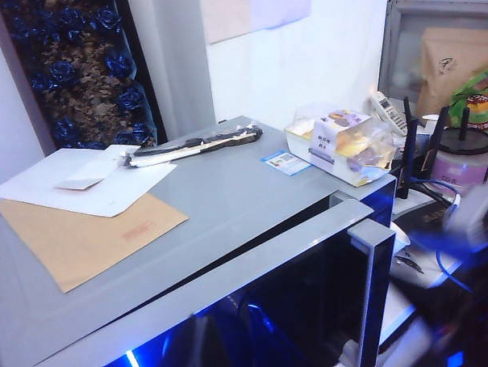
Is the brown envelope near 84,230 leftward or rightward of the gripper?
Should be left.
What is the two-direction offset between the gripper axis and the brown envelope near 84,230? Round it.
Shift 0.16 m to the left and 0.18 m down.
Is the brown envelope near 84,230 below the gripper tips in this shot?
No.
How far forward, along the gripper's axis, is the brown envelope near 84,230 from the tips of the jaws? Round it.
0.26 m from the fingertips.
